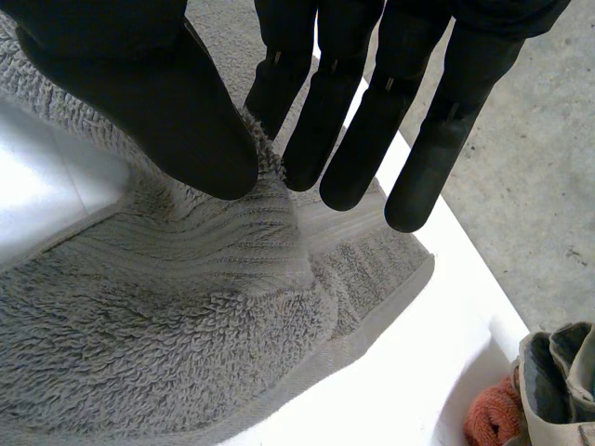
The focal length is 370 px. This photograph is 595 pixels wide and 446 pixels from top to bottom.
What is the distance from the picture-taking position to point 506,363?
0.396 metres

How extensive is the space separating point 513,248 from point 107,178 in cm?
56.7

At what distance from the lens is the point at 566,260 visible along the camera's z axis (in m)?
0.512

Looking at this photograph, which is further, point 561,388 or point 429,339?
point 429,339

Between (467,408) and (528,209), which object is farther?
(528,209)

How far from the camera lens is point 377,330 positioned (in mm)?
253

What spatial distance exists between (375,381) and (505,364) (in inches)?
9.88

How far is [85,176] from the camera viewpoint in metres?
0.161

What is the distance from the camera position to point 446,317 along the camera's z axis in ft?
1.145

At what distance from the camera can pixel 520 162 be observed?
0.525 metres

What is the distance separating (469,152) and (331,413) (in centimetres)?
49.2

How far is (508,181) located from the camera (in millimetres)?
538

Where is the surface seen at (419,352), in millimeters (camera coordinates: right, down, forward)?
(96, 102, 280)

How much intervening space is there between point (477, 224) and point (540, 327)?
176mm

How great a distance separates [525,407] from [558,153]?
0.430m

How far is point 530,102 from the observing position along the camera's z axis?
507 millimetres

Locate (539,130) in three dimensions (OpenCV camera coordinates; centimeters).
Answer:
(34.2, -12.5, 50.6)

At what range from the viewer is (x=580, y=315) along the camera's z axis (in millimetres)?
512

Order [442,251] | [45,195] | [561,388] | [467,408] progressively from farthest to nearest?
[442,251] > [467,408] > [561,388] > [45,195]

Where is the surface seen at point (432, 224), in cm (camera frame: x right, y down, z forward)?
(17.9, 0.6, 47.2)

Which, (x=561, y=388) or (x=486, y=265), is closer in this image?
(x=561, y=388)

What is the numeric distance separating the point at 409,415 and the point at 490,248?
412 millimetres

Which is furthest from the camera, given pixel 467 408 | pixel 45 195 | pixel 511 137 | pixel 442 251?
pixel 511 137
